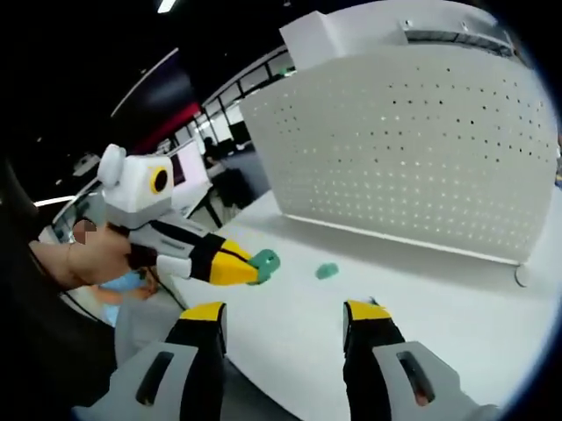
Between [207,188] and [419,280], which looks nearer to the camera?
[419,280]

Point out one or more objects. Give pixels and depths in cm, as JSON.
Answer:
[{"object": "tabletop", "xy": [290, 351], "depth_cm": 24.1}, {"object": "mounting plate", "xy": [413, 140], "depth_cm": 22.4}, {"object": "hook assembly", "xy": [264, 260], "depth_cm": 17.3}]

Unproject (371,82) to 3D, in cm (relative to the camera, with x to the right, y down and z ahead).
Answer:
(13.5, -20.9, 21.1)

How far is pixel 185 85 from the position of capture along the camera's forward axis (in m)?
0.499

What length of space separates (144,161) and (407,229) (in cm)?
43.3

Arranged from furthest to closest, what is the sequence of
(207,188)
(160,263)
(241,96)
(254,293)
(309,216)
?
(241,96) → (207,188) → (309,216) → (254,293) → (160,263)

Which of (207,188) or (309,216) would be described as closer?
(309,216)

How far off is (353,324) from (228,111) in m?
5.544

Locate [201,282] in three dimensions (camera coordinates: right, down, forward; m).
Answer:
(-0.225, 0.180, 0.449)

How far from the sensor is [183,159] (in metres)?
0.788

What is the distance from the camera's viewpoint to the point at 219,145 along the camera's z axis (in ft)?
9.159

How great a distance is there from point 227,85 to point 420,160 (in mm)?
5228

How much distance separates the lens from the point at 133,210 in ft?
0.400

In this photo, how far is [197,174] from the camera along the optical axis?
2.634ft

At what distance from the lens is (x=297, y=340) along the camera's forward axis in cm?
25.4

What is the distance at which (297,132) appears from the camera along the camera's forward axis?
1.216 ft

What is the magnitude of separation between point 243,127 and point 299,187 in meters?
2.789

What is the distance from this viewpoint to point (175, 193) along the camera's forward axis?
85.9 cm
